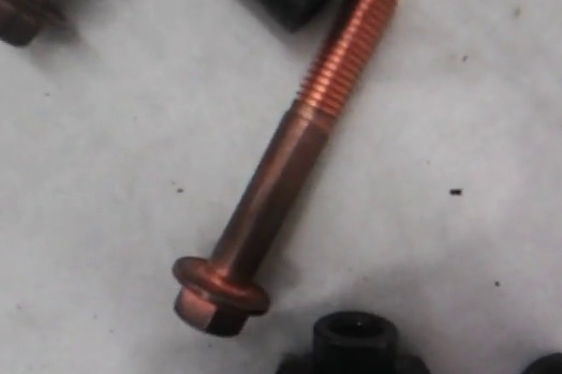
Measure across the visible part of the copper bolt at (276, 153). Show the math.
Physical size: about 5.8 cm
Endpoints: (202, 331), (321, 49)
Size in pixels = sqrt((321 - 202)^2 + (331 - 49)^2) = 306 px
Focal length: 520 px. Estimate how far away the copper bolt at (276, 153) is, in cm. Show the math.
Depth = focal length * physical size / size in pixels = 520 * 5.8 / 306 = 9.9 cm
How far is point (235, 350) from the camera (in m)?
0.121
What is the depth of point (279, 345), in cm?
12.1
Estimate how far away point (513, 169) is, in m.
0.113
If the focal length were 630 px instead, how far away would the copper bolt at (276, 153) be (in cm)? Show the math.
Depth = focal length * physical size / size in pixels = 630 * 5.8 / 306 = 11.9 cm
